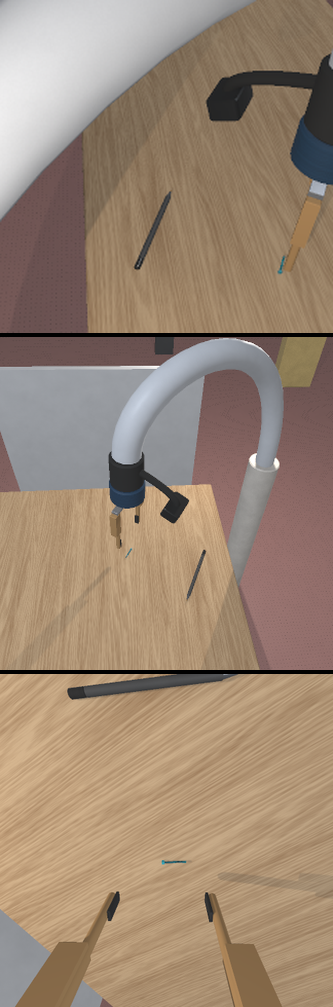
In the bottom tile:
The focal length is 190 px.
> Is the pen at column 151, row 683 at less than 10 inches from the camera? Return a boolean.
True
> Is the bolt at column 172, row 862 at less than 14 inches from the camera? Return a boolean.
True
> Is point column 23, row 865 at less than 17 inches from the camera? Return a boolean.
True
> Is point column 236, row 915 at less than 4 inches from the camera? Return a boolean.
False
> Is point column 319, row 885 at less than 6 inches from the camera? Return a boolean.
False
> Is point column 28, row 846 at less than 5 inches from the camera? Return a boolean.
False
